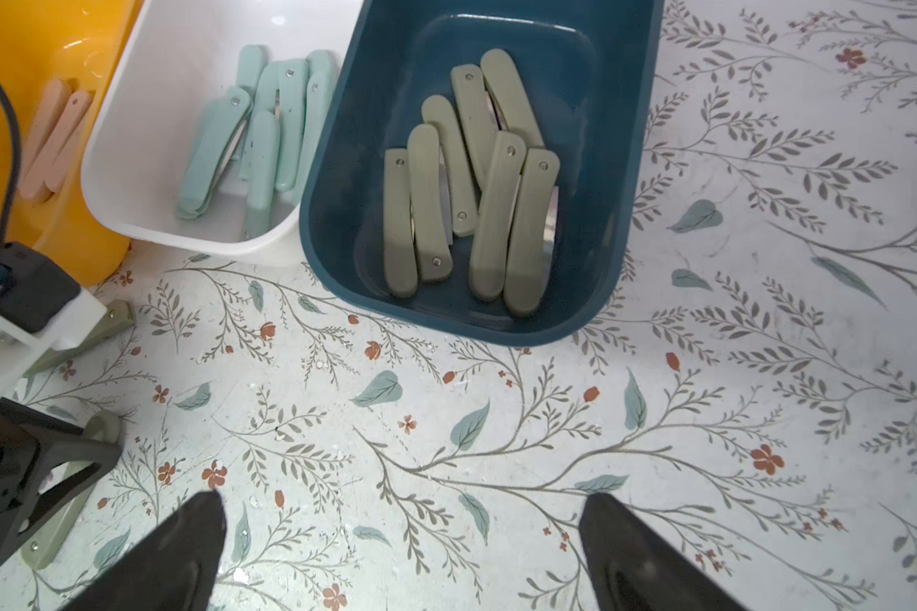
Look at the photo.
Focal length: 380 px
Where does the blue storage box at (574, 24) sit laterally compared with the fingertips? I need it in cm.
12.0 to the right
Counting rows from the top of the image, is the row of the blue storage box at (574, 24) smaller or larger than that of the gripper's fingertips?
smaller
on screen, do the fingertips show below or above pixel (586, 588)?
above
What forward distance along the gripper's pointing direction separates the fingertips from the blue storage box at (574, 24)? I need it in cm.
26.2
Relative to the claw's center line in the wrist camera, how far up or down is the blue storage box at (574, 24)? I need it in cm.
13.3 up
